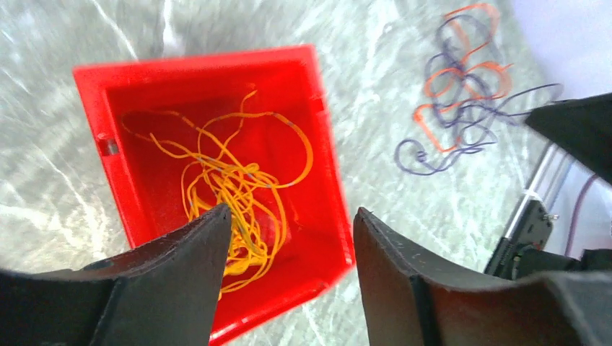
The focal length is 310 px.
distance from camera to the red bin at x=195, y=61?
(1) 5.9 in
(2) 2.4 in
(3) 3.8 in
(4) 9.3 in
(1) 5.9 in
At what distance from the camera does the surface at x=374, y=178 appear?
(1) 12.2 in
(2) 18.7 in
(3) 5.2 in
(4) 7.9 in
(1) 12.2 in
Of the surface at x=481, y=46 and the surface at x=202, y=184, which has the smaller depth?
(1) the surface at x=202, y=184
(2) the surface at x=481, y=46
(1) the surface at x=202, y=184
